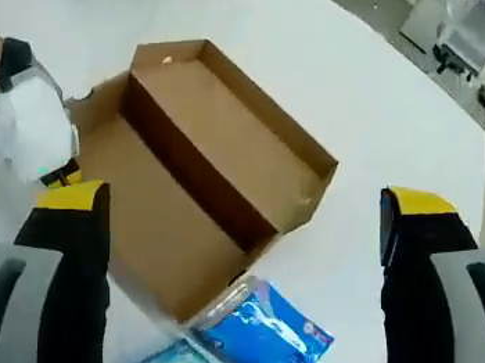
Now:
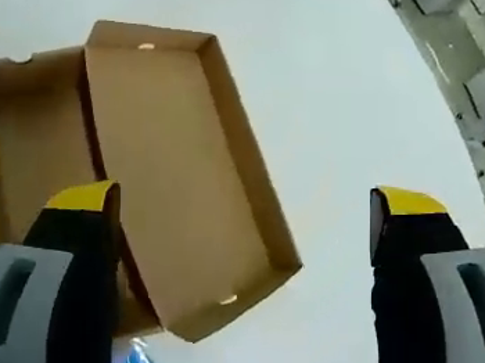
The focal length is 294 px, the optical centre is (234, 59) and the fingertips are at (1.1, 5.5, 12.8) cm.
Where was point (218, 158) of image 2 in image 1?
[249, 121]
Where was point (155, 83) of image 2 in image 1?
[185, 83]
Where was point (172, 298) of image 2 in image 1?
[277, 212]
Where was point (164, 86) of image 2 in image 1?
[191, 84]
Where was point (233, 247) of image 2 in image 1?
[288, 171]
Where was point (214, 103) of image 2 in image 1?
[228, 88]
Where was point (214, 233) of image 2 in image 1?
[275, 168]
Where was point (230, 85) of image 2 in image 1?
[236, 70]
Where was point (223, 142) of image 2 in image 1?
[247, 110]
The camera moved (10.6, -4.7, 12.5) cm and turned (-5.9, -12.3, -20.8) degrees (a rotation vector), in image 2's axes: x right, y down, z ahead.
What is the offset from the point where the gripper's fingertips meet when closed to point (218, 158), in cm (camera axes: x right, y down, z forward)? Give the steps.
In image 1: (249, 121)
Lens distortion: small
With the camera's turn undone = (249, 121) rotated by (5.9, 12.3, 20.8) degrees = (294, 104)
Parallax in x = 294 - 218 = 76 px
Pixels from centre = 294 - 234 = 60 px
Depth = (focal length × move right - pixels from centre × move ahead) / parallax = (294 × 10.6 - 60 × 12.5) / 76 = (3116.4 - 750) / 76 = 2366.4 / 76 = 31.1 cm
Right of the camera ≈ -1.8 cm
Down from the camera ≈ 11.0 cm
Offset = (right, down, depth) - fingertips = (-1.8, 11.0, 31.1) - (1.1, 5.5, 12.8) = (-2.9, 5.5, 18.3) cm
Is that point where the fingertips would close? no
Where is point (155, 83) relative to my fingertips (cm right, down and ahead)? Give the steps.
In image 1: (185, 83)
Lens distortion: small
With the camera's turn undone = (185, 83) rotated by (5.9, 12.3, 20.8) degrees = (247, 46)
Parallax in x = 247 - 155 = 92 px
Pixels from centre = 247 - 234 = 13 px
Depth = (focal length × move right - pixels from centre × move ahead) / parallax = (294 × 10.6 - 13 × 12.5) / 92 = (3116.4 - 162.5) / 92 = 2953.9 / 92 = 32.1 cm
Right of the camera ≈ -8.8 cm
Down from the camera ≈ 2.8 cm
Offset = (right, down, depth) - fingertips = (-8.8, 2.8, 32.1) - (1.1, 5.5, 12.8) = (-9.9, -2.7, 19.3) cm
Is that point where the fingertips would close? no
